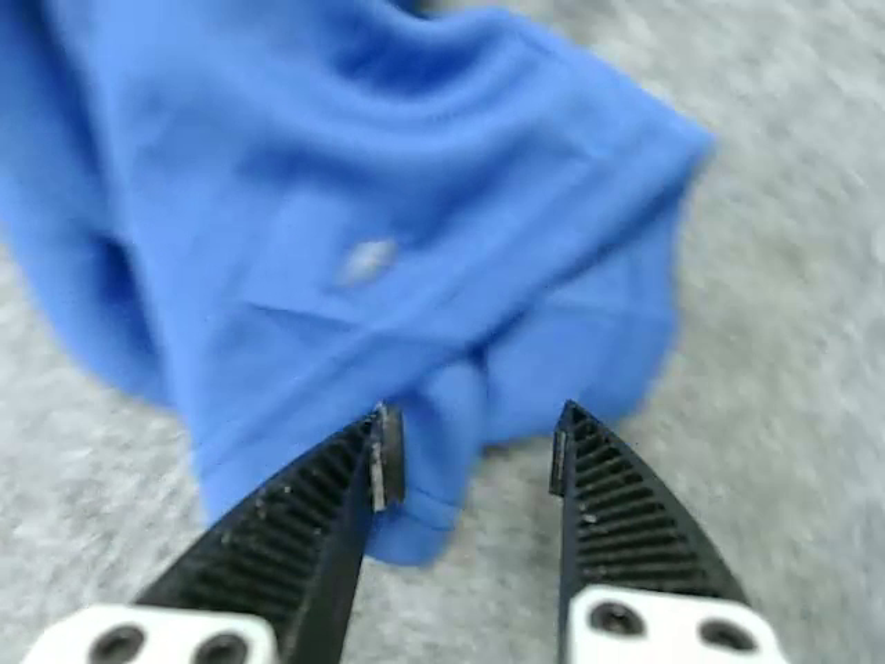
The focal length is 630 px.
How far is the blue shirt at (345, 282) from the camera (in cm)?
12.6
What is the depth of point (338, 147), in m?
0.11
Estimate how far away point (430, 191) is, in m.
0.12
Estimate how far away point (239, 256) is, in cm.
11.5
